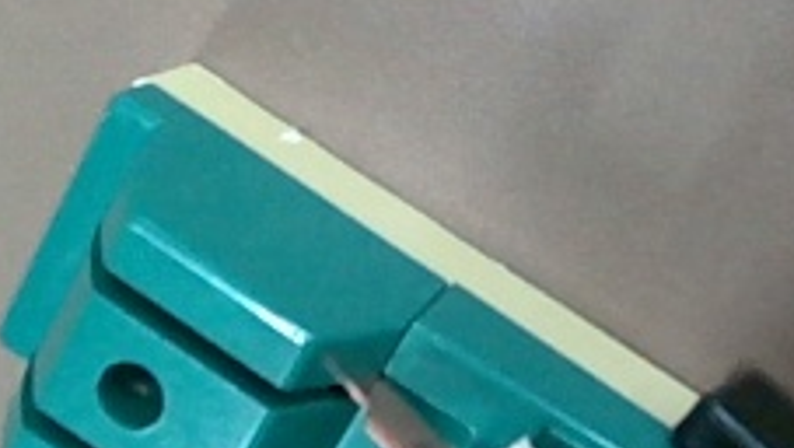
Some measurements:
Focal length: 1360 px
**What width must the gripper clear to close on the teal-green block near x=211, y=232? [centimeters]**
Best guess: 3.8 cm.

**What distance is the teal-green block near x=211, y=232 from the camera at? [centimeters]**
About 16.5 cm.

